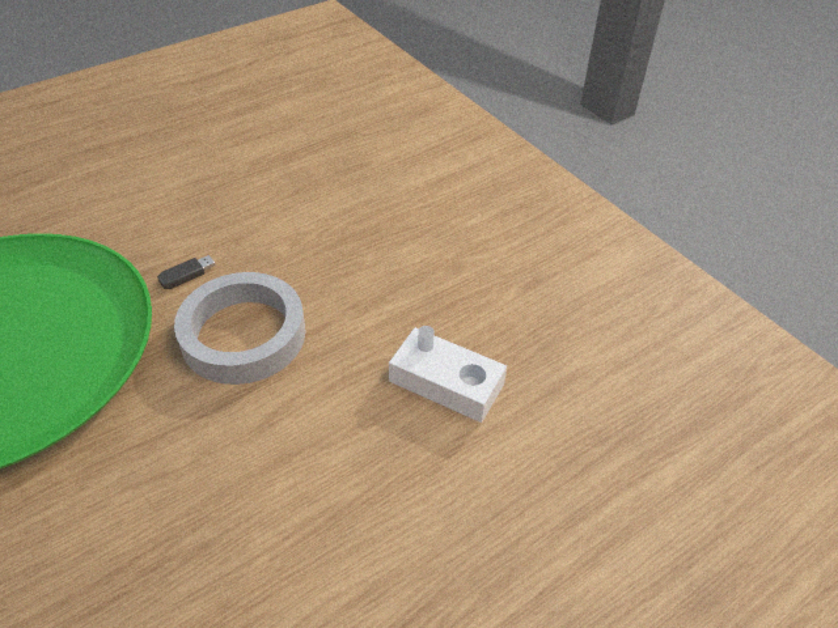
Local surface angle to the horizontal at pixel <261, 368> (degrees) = 90
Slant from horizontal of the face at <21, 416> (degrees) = 0
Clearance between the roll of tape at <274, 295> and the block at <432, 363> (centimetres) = 8.0
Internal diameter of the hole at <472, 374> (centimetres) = 2.1
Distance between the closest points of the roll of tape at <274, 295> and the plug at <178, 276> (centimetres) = 3.4
